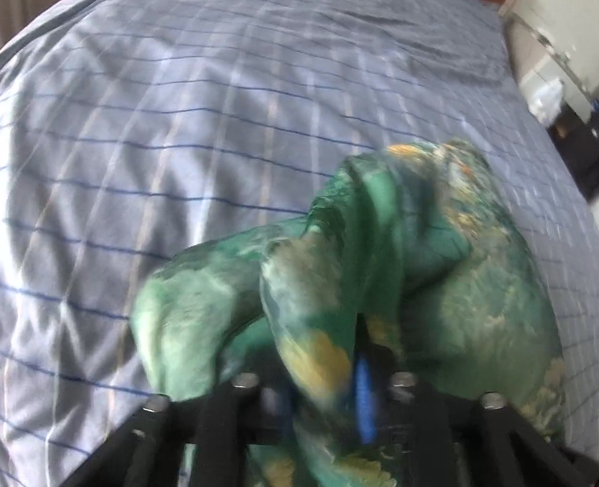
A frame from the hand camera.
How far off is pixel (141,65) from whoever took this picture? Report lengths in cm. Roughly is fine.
28 centimeters.
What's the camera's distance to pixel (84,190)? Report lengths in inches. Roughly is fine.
8 inches.
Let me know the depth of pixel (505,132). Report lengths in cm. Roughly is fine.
53 centimeters.
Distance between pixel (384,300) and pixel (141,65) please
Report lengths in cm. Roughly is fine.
38 centimeters.
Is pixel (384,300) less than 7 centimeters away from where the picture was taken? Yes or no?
No.
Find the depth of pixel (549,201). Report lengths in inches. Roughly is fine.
18 inches.
